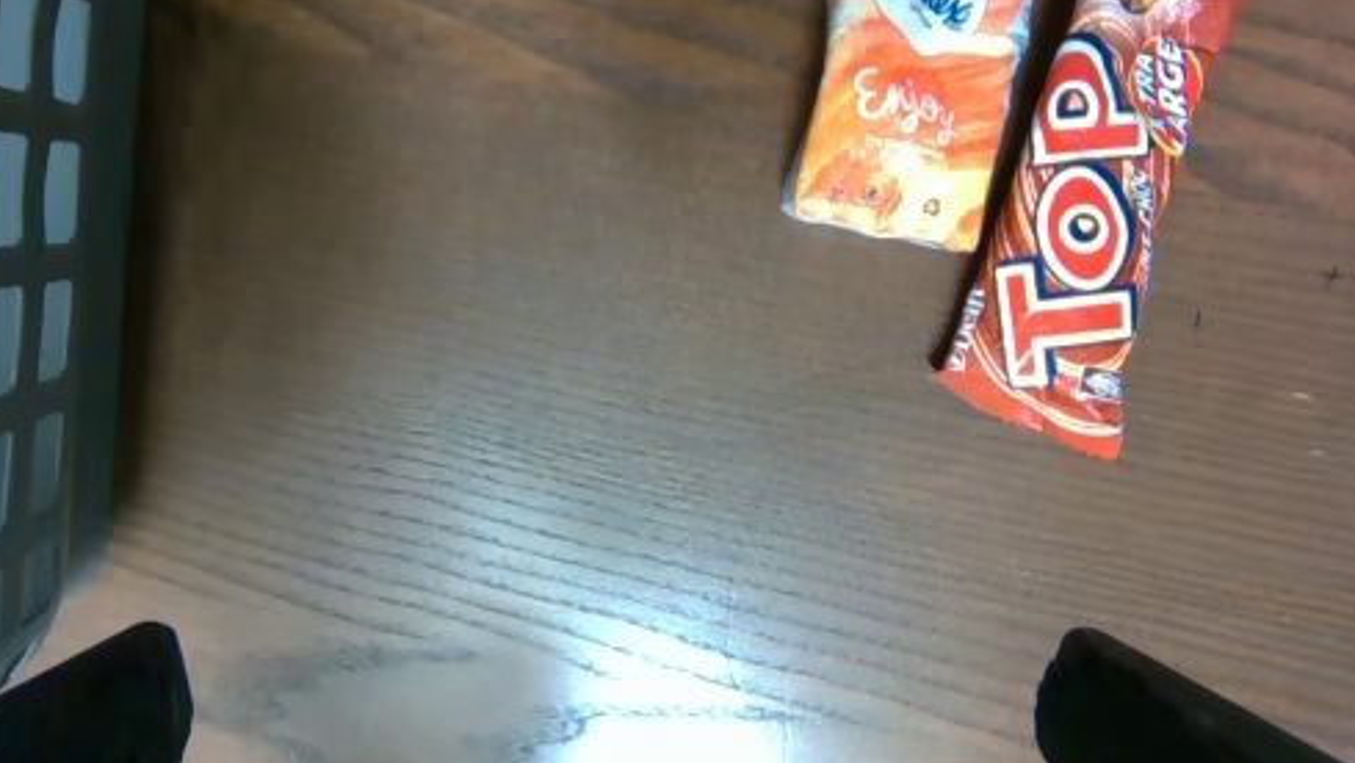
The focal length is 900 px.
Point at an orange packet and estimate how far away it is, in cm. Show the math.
Location: (927, 4)
Edge pixels: (825, 70), (1009, 109)
Size in pixels = sqrt((1009 - 825)**2 + (109 - 70)**2) = 188 px
Physical size ~ 5.1 cm
Distance from the camera = focal length * physical size / size in pixels = 900 * 5.1 / 188 = 24.4 cm
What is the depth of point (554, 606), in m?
0.292
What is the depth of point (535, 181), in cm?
27.3
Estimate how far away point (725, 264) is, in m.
0.272
